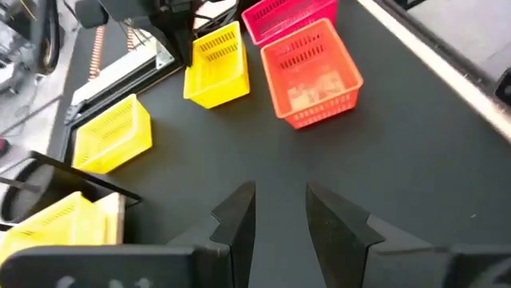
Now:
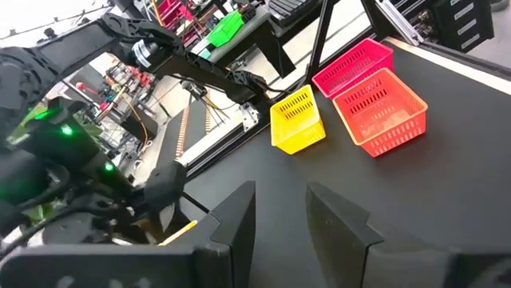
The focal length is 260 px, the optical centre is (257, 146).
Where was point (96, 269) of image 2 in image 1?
on the gripper
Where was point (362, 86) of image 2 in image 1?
[297, 37]
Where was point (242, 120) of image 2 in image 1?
[156, 53]
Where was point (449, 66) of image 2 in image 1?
[391, 26]
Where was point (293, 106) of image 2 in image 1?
[216, 46]
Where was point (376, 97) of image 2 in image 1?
[311, 52]
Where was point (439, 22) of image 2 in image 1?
out of view
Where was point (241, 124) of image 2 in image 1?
[154, 58]
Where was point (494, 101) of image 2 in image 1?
[427, 83]
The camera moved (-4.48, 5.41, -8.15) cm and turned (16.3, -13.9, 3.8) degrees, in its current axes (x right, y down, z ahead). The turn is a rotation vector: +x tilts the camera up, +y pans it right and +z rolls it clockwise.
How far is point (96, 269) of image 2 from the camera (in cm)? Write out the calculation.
Same point in image 1: it moves with the camera, so can't triangulate
Estimated depth ≈ 3.5 cm
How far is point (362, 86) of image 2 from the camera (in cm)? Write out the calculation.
Same point in image 1: (297, 37)
Lens distortion: small
Without the rotation = (297, 37) rotated by (-16.3, 13.9, -3.8) degrees = (355, 108)
Parallax in y = 108 − 86 = 22 px
Pixels from centre = 108 − 146 = -38 px
Depth = (focal length × move down − pixels from centre × move ahead) / parallax = (260 × 5.41 − (-38) × (-8.15)) / 22 = (1406.6 − 309.7) / 22 = 1096.9 / 22 = 49.9 cm
